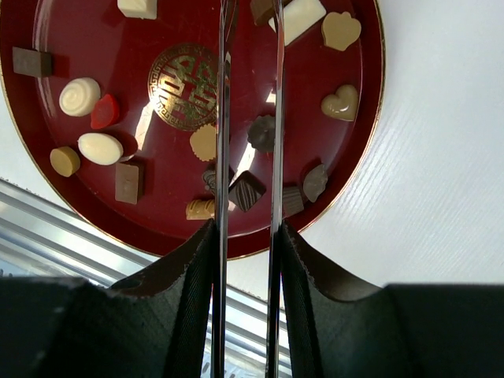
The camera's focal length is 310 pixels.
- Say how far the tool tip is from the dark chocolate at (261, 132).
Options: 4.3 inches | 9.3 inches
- 4.3 inches
